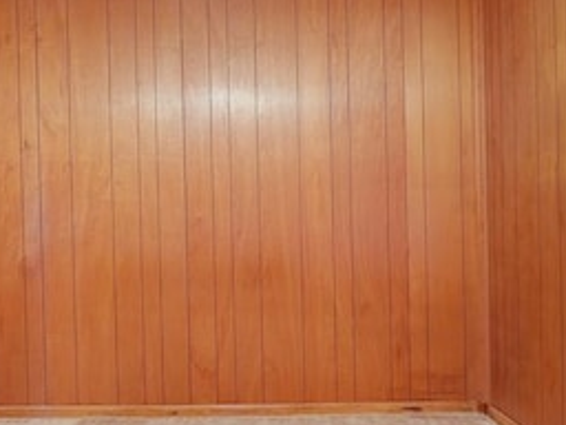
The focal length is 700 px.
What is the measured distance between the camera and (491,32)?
376cm

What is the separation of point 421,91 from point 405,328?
1.29 meters

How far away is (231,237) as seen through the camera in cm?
383

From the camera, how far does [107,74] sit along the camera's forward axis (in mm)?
3781

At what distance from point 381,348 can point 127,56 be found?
2.10 metres

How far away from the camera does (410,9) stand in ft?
12.8

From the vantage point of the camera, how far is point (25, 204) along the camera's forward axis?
12.3 ft

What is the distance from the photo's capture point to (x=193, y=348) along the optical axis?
3.82 meters

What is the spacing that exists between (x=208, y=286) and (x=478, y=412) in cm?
159

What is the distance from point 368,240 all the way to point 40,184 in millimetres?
1810

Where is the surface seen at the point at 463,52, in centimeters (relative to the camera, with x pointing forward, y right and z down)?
(393, 96, -87)

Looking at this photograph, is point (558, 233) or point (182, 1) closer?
point (558, 233)

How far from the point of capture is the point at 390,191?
3.89m

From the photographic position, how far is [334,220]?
3868 millimetres

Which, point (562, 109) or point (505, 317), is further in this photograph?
point (505, 317)

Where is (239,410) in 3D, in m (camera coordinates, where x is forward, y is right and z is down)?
(3.80, -0.24, 1.07)

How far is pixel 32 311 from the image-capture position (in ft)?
12.3

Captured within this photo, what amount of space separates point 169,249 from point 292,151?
858 millimetres

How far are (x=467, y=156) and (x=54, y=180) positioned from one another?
2.25m

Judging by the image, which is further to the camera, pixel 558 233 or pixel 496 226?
pixel 496 226

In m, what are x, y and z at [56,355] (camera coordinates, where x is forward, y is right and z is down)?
(3.76, -1.25, 0.78)
